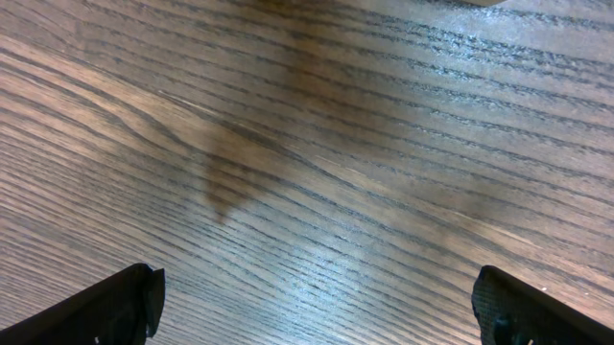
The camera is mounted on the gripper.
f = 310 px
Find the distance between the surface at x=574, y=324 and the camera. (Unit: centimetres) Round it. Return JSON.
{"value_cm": 6}
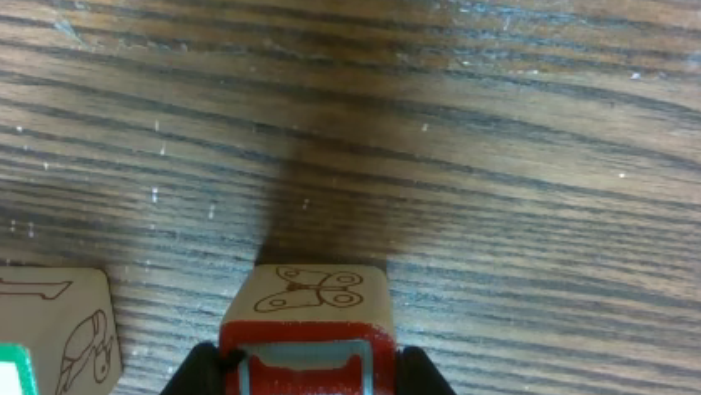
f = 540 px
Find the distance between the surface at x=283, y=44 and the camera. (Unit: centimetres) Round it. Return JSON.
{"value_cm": 11}
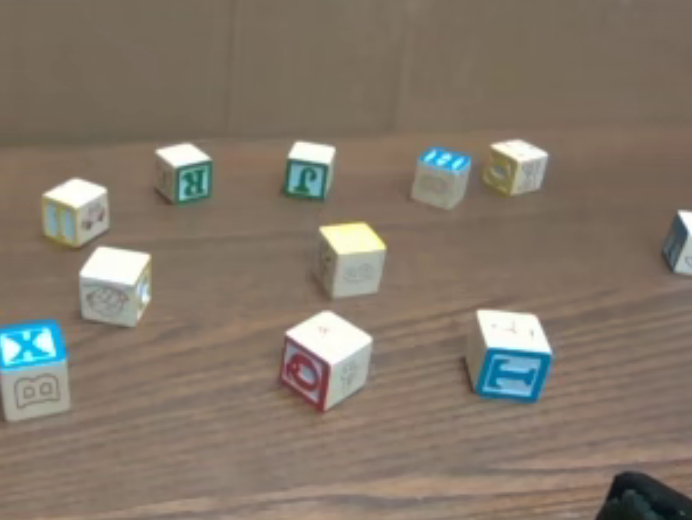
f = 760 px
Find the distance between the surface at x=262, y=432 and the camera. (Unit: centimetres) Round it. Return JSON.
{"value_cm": 34}
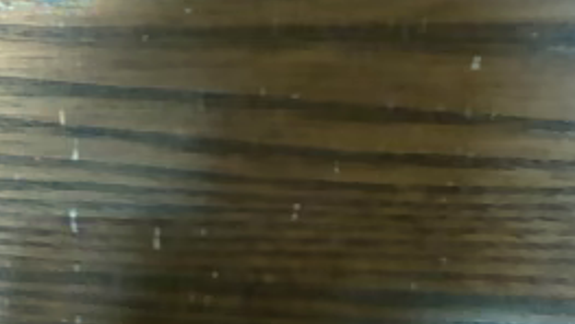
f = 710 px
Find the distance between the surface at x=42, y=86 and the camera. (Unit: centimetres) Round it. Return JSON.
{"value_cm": 10}
